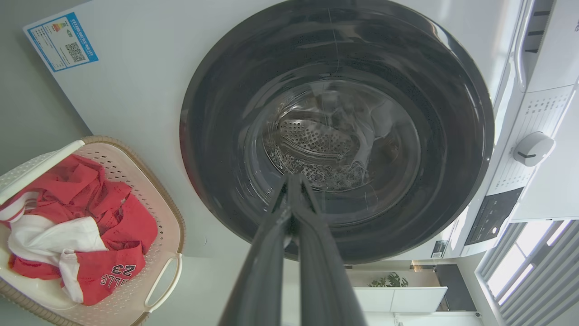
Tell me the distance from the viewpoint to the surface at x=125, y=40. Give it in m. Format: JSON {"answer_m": 0.307}
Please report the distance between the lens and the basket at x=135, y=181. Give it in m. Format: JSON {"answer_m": 0.407}
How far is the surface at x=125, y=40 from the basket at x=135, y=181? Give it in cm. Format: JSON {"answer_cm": 23.7}
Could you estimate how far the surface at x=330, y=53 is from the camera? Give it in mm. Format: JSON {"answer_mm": 277}
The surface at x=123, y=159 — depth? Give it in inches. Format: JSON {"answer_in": 14.9}
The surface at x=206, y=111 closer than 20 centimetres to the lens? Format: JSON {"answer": false}
